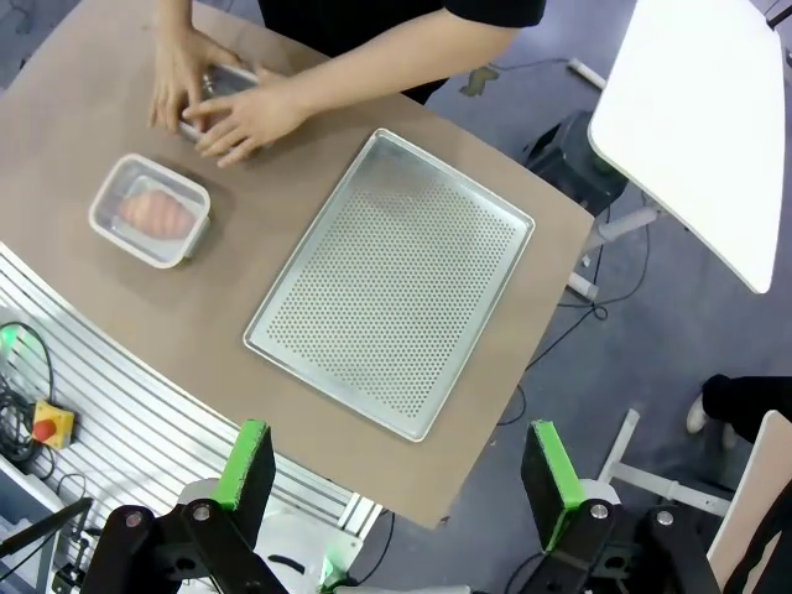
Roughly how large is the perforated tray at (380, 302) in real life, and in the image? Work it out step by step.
Physical size ≈ 40.8 cm
Edges: (328, 395), (458, 172)
Apparent size = √((458 - 328)² + (395 - 172)²) = 258 px
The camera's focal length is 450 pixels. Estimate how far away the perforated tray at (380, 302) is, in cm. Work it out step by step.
Distance = focal length × physical size / apparent size = 450 × 40.8 / 258 = 71.2 cm
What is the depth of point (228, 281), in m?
0.644
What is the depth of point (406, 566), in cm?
149.1
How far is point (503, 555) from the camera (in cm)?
153.9
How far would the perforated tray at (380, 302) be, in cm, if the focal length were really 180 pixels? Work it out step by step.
Distance = focal length × physical size / apparent size = 180 × 40.8 / 258 = 28.5 cm
